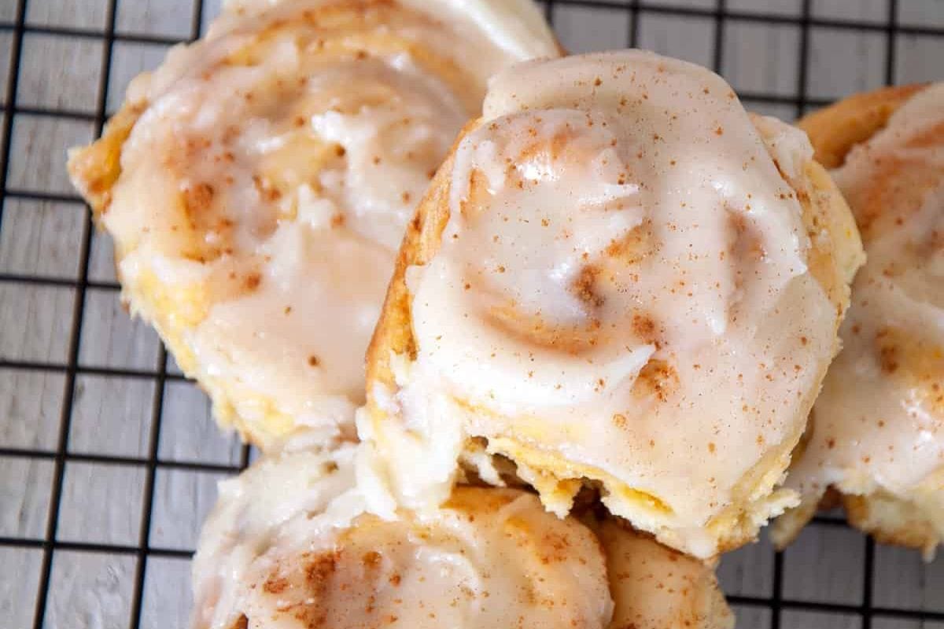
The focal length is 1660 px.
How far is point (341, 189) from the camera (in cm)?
35.0
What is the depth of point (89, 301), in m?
0.405
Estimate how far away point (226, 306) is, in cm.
34.3
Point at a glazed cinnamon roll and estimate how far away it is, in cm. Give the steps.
Location: (614, 300)
Edge pixels: (388, 511), (784, 126)
Size in pixels = sqrt((784 - 388)^2 + (511 - 126)^2) = 552 px
Physical size: about 9.8 cm
Distance from the camera = focal length * physical size / size in pixels = 1660 * 9.8 / 552 = 29.5 cm
